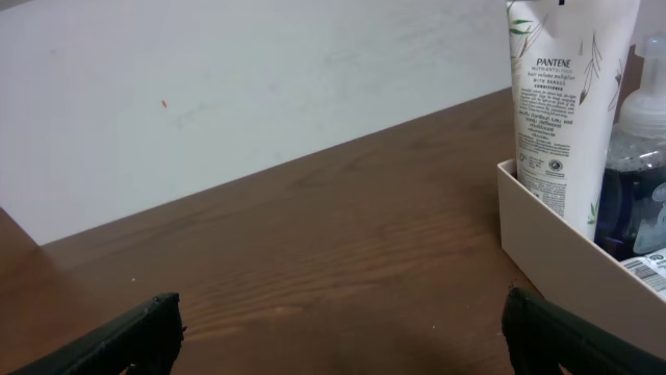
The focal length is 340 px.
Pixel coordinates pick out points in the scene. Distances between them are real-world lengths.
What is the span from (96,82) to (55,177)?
197 mm

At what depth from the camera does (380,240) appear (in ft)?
1.23

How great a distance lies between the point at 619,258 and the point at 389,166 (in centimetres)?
29.8

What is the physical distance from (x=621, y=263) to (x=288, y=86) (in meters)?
0.49

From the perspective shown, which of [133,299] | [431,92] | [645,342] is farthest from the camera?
[431,92]

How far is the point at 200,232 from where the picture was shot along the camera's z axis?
19.74 inches

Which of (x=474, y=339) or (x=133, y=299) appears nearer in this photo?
(x=474, y=339)

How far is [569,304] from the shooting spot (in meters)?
0.22

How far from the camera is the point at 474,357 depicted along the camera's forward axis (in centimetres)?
24.0

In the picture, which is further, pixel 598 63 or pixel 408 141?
pixel 408 141

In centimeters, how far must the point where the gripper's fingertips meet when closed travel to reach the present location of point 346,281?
24.9

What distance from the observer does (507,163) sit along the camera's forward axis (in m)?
0.27

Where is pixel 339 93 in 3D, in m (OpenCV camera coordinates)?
(0.007, -0.165, 0.589)

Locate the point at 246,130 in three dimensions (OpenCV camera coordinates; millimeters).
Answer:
(-158, -102, 598)

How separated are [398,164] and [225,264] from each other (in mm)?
276

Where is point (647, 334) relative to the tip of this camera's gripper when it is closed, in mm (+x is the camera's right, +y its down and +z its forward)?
(151, 37, 66)

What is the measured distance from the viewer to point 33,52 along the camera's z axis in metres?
0.50

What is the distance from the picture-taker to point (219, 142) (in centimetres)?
60.0

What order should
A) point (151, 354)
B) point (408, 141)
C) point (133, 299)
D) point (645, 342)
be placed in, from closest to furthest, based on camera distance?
point (151, 354)
point (645, 342)
point (133, 299)
point (408, 141)

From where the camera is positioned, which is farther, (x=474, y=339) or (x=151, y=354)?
(x=474, y=339)

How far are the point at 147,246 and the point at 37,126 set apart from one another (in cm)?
27.8

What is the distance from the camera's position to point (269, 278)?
1.228ft

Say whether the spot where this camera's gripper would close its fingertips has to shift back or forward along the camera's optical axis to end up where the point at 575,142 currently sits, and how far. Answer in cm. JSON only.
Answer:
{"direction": "forward", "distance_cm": 11.2}

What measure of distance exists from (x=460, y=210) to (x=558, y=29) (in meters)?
0.22

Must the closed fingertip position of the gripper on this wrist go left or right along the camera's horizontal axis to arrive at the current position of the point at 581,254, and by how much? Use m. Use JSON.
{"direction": "right", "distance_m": 0.143}

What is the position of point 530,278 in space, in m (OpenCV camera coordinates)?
(0.159, 0.074, 0.274)

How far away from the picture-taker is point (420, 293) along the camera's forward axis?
0.30m
